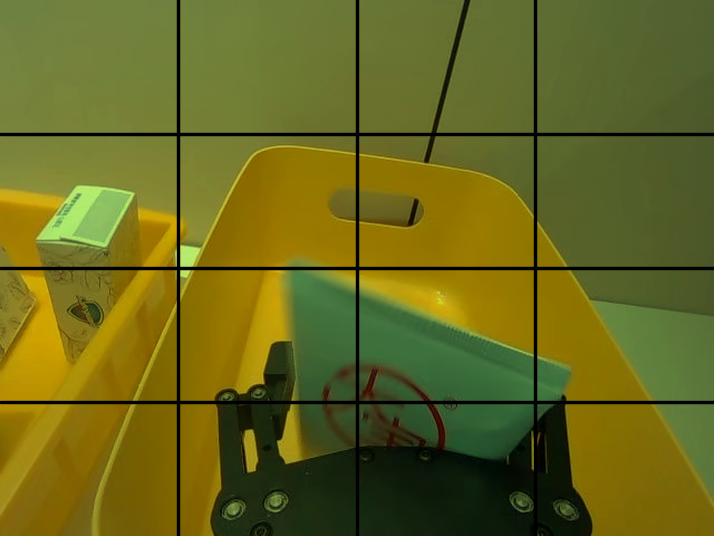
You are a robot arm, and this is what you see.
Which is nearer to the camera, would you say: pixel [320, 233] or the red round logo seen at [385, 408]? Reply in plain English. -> It looks like the red round logo seen at [385, 408] is nearer.
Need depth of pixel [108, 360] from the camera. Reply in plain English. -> Around 229mm.
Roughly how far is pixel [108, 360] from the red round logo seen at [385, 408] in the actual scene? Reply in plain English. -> Approximately 172mm.
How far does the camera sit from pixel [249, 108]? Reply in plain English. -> I'd estimate 335mm.
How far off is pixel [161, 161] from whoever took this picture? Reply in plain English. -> About 364mm.
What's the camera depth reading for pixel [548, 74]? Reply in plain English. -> Roughly 314mm from the viewpoint.
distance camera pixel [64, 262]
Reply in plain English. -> Roughly 235mm from the viewpoint.
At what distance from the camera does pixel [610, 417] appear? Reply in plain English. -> Looks like 207mm.
